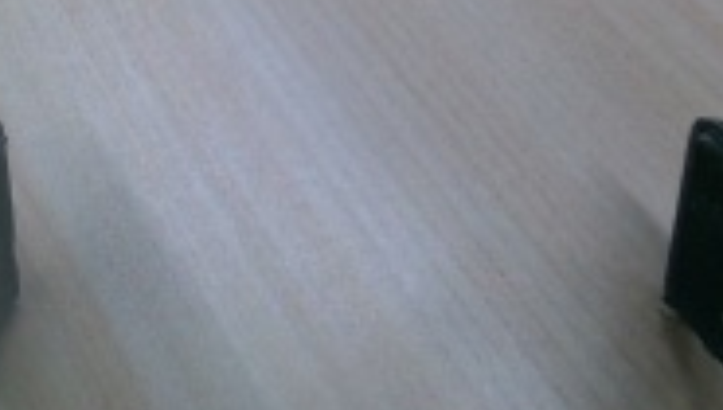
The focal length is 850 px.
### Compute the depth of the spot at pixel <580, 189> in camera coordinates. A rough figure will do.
Looks like 113mm.

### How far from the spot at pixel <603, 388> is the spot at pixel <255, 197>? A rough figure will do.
Somewhere around 47mm.

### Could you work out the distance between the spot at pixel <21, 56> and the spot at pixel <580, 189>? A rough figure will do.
My estimate is 78mm.

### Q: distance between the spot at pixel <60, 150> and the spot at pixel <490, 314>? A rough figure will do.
Approximately 59mm.

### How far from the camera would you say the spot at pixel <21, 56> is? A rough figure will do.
Close to 114mm.

